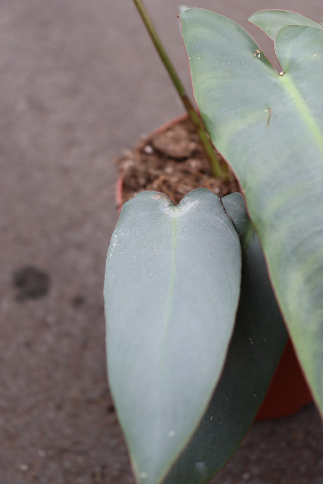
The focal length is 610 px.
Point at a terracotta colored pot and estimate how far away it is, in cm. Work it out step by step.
Position in the image: (287, 368)
Edge pixels: (154, 131), (297, 409)
Apparent span = sqrt((297 - 154)^2 + (409 - 131)^2) = 313 px
Real span ≈ 14.0 cm
Depth = focal length * real span / apparent span = 610 * 14.0 / 313 = 27.3 cm
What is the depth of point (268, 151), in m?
0.19
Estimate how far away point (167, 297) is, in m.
0.19
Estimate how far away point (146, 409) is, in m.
0.17
